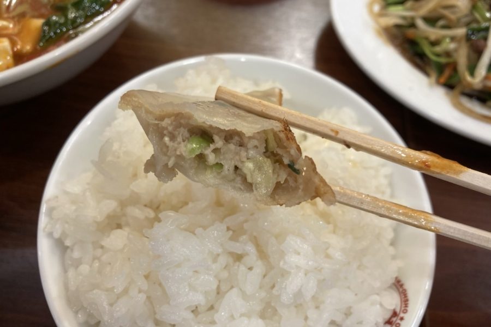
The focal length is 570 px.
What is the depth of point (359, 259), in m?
0.174
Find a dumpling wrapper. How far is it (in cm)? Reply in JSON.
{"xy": [225, 147], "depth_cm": 14.8}
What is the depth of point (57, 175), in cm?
17.8
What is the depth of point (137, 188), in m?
0.178
